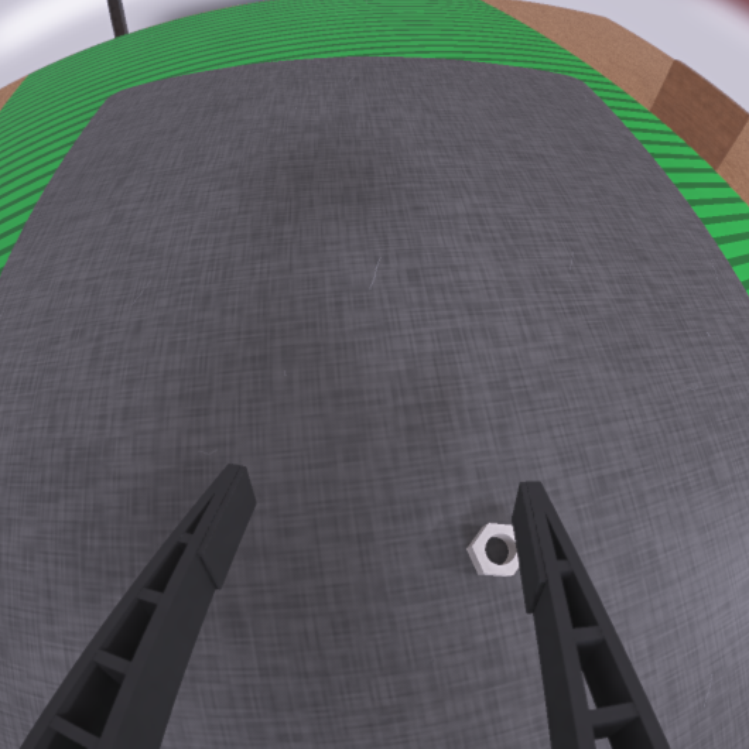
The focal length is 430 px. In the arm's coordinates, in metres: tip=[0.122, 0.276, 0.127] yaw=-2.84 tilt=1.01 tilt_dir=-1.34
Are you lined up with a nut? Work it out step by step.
Nut: at (479, 554)
Spot straight below the gripper: (376, 523)
Offset right in the picture ≈ 0.032 m
Offset up in the picture ≈ -0.010 m
Picture right, in the arm's axes = (cos(yaw), sin(yaw)) = (cos(-2.84), sin(-2.84)) = (-0.955, -0.297)
Picture up, in the arm's axes = (-sin(yaw), cos(yaw)) = (0.297, -0.955)
Move = offset right * picture right + offset up * picture up = 0.032 * (-0.955, -0.297) + (-0.010) * (0.297, -0.955) = (-0.034, 0.000) m
Target = tip + move = (0.122, 0.276) + (-0.034, 0.000) = (0.088, 0.276) m
Length of the move = sqrt((-0.034)^2 + 0.000^2) = 0.034 m
Lined up (within 0.02 m)? 0.034 >= 0.02, so no
